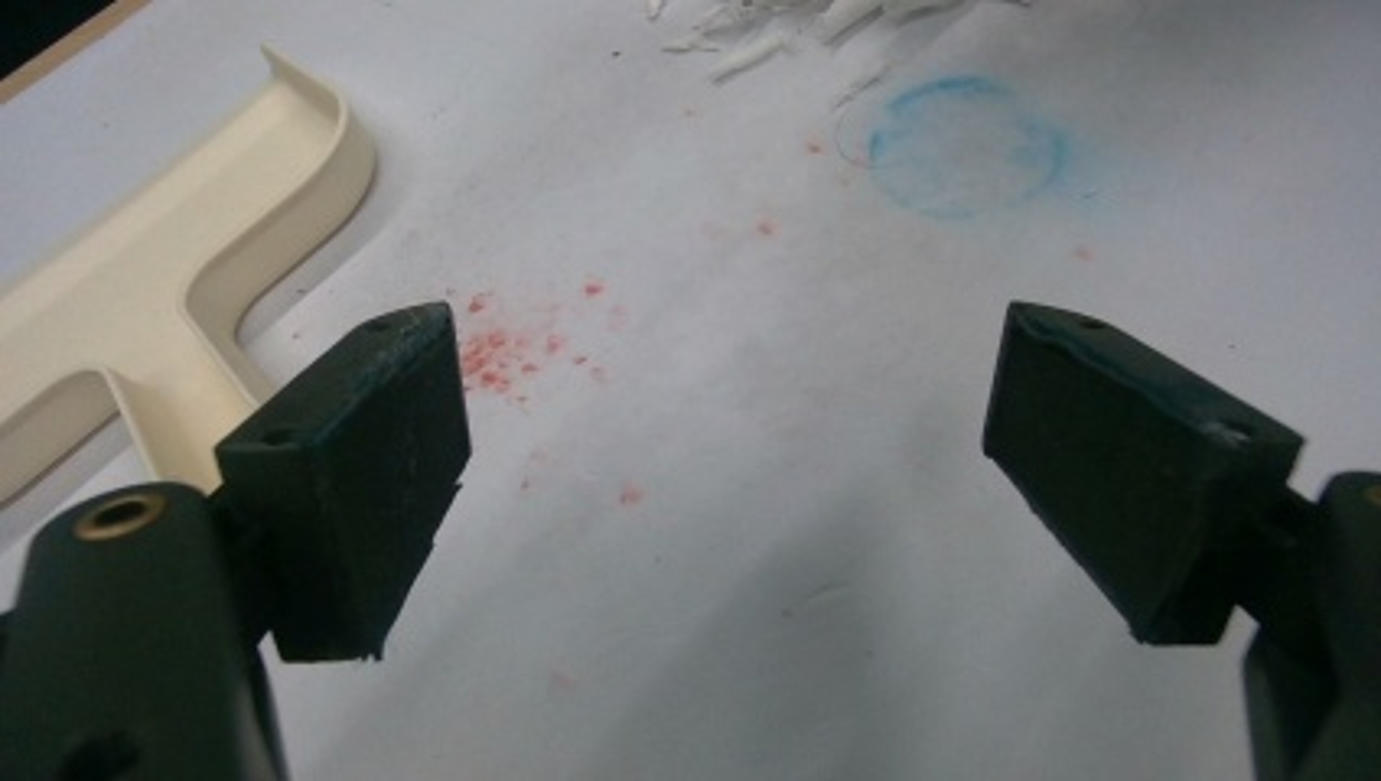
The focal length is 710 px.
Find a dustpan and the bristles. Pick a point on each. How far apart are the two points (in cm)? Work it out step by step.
Dustpan: pixel (148, 310), depth ≈ 21.7 cm
Bristles: pixel (750, 53), depth ≈ 21.2 cm
Gap across the image ≈ 20.1 cm
Depth gap = 21.7 − 21.2 = 0.5 cm
Distance = √(gap across the image² + depth gap²) = √(20.1² + 0.5²) = 20.1 cm
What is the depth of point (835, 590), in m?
0.129
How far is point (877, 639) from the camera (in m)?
0.123
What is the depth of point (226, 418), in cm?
17.6
